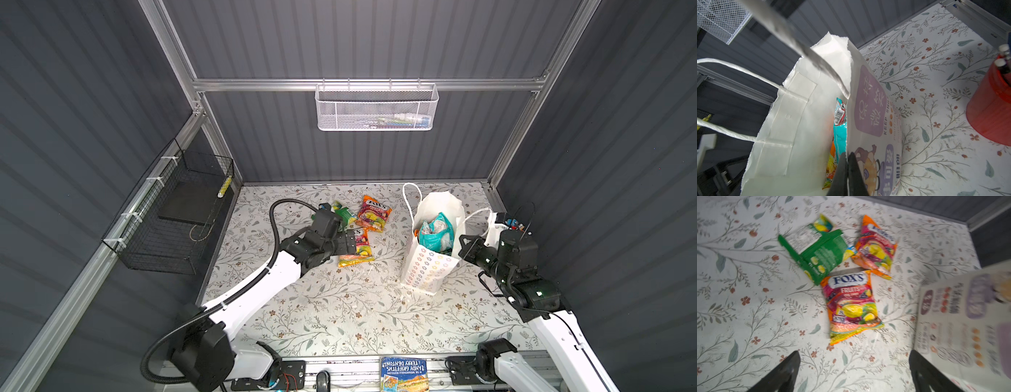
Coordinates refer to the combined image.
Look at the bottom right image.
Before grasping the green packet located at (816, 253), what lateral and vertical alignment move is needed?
left by 8.5 cm / up by 5.2 cm

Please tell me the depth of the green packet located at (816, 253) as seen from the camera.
25.7 cm

